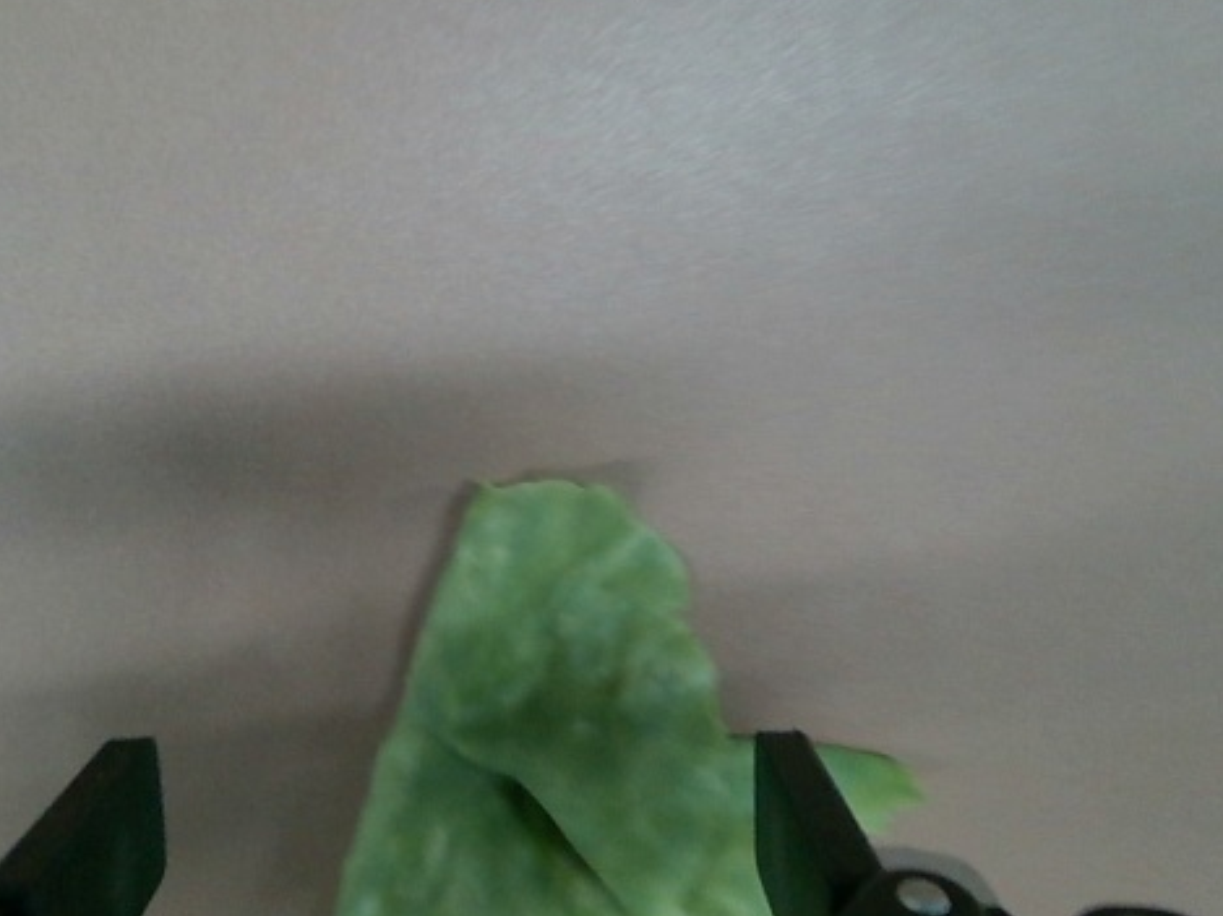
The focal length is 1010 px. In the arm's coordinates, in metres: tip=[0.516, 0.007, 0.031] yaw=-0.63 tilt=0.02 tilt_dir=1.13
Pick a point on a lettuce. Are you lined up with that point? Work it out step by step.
Lettuce: pixel (548, 773)
Where the gripper would land: (471, 675)
Offset right in the image ~ 0.015 m
Offset up in the image ~ -0.020 m
Image right, in the arm's axes = (cos(yaw), sin(yaw)) = (cos(-0.63), sin(-0.63)) = (0.808, -0.589)
Image up, in the arm's axes = (-sin(yaw), cos(yaw)) = (0.589, 0.808)
Move = offset right * image right + offset up * image up = 0.015 * (0.808, -0.589) + (-0.020) * (0.589, 0.808) = (0.000, -0.025) m
New position = tip + move = (0.516, 0.007) + (0.000, -0.025) = (0.516, -0.018) m
Distance to move = sqrt(0.000**2 + (-0.025)**2) = 0.025 m
Lined up (within 0.02 m)? 0.025 >= 0.02, so no
